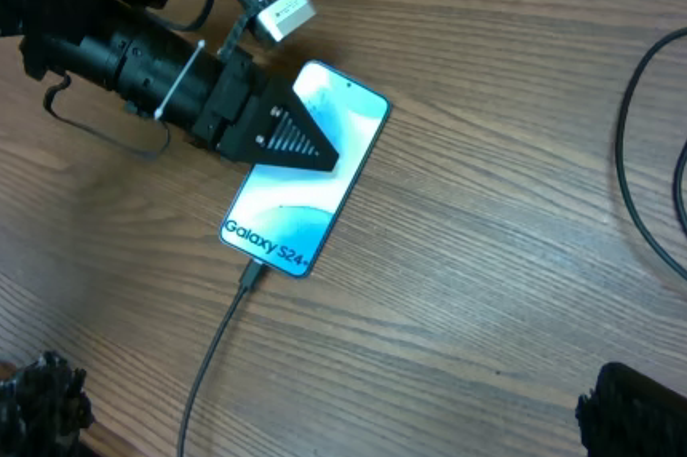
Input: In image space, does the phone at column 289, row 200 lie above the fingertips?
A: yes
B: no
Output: A
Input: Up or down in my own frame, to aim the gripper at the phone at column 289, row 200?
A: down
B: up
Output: A
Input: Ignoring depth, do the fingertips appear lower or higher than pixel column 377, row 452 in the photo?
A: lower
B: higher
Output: B
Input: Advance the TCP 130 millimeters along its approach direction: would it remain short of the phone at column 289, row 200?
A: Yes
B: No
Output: A
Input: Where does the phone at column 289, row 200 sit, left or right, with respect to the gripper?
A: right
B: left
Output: B
